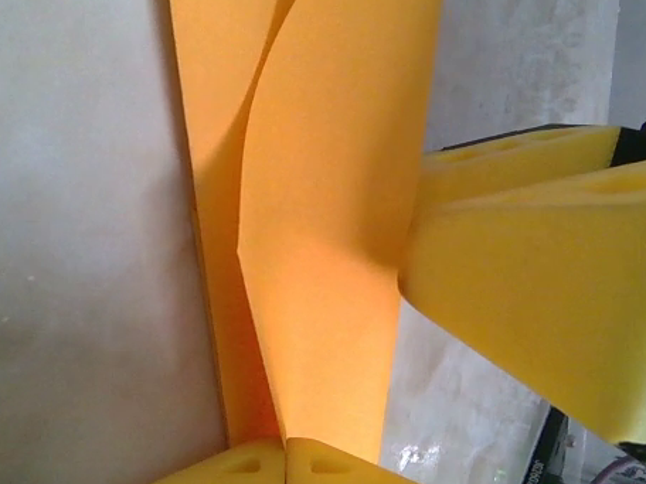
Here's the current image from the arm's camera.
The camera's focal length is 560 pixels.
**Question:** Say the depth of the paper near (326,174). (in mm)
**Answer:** ~91 mm

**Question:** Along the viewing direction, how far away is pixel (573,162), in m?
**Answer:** ~0.127 m

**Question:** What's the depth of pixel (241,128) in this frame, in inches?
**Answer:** ~3.1 in

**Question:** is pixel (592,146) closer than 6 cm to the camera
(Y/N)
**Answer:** N

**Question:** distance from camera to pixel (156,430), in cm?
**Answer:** ~7.7 cm

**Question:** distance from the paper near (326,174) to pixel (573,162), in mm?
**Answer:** ~65 mm

